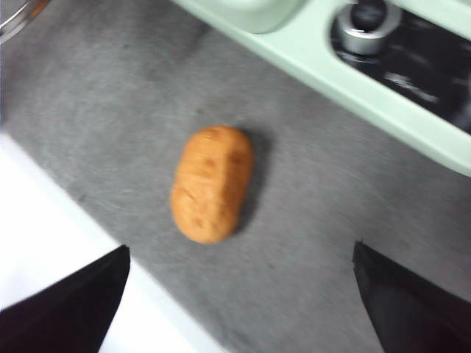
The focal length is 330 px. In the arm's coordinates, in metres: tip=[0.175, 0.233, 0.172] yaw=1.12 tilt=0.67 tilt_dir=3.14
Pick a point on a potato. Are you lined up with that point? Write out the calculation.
Potato: pixel (213, 173)
Where the gripper would land if lowered vertically: (302, 253)
Offset right in the picture ≈ -0.053 m
Offset up in the picture ≈ 0.055 m
Picture right, in the arm's axes = (cos(yaw), sin(yaw)) = (cos(1.12), sin(1.12)) = (0.436, 0.900)
Picture up, in the arm's axes = (-sin(yaw), cos(yaw)) = (-0.900, 0.436)
Move = offset right * picture right + offset up * picture up = -0.053 * (0.436, 0.900) + 0.055 * (-0.900, 0.436) = (-0.073, -0.024) m
Goal = tip + move = (0.175, 0.233) + (-0.073, -0.024) = (0.102, 0.209) m
Distance to move = sqrt((-0.073)^2 + (-0.024)^2) = 0.077 m
Lined up (within 0.02 m)? 0.077 >= 0.02, so no
